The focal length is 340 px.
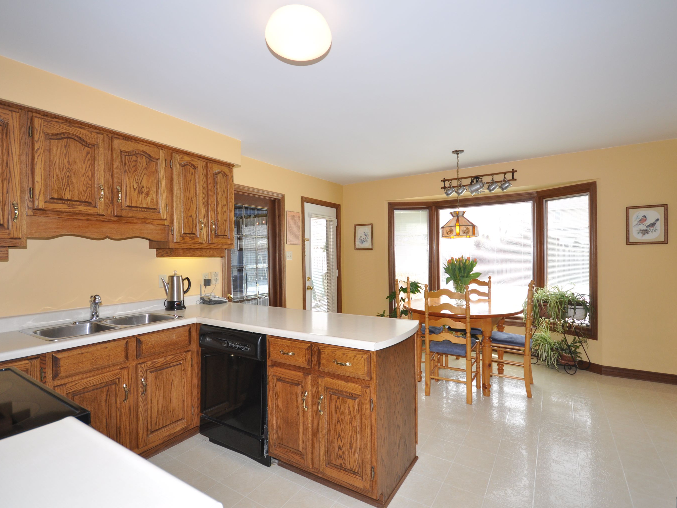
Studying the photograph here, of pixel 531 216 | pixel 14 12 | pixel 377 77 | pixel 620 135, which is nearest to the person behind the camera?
pixel 14 12

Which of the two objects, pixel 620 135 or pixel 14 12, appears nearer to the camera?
pixel 14 12

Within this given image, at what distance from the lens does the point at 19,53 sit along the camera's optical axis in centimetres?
192

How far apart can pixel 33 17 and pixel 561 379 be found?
4919mm

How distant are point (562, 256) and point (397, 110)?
116 inches

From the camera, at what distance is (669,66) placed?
2.07 metres

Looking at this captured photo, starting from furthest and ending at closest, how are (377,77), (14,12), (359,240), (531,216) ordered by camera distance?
1. (359,240)
2. (531,216)
3. (377,77)
4. (14,12)

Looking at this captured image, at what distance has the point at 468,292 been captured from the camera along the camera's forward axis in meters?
2.94

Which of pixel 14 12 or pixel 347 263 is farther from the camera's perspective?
pixel 347 263

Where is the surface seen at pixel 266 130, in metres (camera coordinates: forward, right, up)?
(3.08, -0.64, 1.11)

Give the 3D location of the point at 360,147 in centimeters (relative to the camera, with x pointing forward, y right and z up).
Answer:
(359, 23, 112)

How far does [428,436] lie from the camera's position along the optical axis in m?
2.55

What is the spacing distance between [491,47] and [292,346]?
203cm

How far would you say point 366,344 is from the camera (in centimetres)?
175

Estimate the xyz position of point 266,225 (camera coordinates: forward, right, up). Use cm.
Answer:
(419, -87, 35)

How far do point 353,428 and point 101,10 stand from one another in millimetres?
2373

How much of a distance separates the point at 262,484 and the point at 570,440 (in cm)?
215

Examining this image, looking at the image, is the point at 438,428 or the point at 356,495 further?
the point at 438,428

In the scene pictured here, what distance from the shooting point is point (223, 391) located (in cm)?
240

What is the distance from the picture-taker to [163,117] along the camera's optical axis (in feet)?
8.91

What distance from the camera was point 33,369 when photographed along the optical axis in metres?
1.79

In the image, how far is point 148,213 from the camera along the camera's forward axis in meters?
2.61

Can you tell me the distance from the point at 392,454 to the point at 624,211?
3.59 metres
